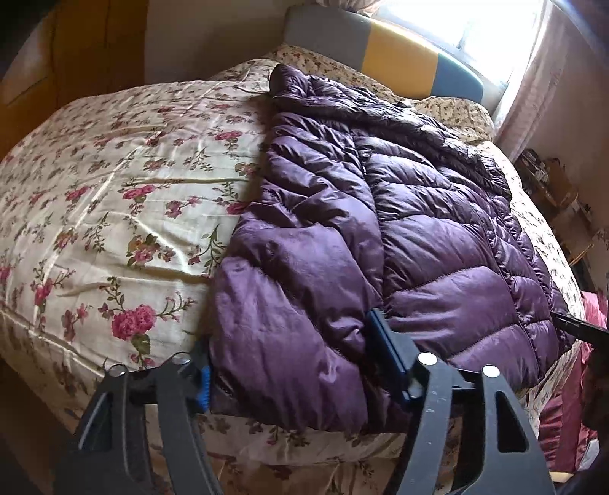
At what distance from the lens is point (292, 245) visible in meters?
0.124

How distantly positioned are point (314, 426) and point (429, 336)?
75 mm

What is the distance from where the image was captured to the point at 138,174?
180 mm

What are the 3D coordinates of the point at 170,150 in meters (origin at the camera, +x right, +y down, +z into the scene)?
(-0.145, -0.114, 0.208)

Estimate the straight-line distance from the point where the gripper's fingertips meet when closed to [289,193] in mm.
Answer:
83

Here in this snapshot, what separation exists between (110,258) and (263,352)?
128 mm

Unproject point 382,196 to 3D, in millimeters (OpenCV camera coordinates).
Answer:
(67, -50, 188)

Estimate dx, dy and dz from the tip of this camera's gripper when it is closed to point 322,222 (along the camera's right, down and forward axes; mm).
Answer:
(12, -56, 14)

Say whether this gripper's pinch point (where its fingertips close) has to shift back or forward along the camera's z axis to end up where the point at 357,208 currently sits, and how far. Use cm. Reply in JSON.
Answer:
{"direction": "forward", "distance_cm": 2.5}

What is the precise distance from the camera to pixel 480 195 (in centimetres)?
28.8

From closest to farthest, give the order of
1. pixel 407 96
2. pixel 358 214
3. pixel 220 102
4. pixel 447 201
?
1. pixel 358 214
2. pixel 447 201
3. pixel 220 102
4. pixel 407 96

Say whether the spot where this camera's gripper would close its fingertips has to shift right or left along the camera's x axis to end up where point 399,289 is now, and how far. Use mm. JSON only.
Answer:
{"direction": "right", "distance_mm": 59}

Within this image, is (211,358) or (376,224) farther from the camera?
(376,224)

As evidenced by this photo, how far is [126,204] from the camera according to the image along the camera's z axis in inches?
6.07

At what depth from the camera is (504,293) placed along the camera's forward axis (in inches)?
5.44

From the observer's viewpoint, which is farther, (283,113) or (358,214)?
(283,113)

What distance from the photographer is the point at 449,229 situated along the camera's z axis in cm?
17.2

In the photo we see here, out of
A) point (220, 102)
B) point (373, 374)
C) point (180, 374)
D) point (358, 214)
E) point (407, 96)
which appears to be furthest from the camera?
point (407, 96)

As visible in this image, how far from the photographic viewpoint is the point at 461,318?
118mm

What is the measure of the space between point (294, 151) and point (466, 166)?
12.81 inches

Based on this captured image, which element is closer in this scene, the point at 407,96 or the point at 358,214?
the point at 358,214

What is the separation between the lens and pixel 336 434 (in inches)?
4.27

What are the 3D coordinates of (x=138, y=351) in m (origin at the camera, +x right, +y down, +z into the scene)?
(-0.091, 0.053, 0.099)

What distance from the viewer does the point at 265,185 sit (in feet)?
0.537

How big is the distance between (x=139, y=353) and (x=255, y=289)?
0.258 feet

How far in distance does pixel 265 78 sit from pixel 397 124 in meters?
0.479

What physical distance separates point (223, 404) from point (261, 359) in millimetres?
28
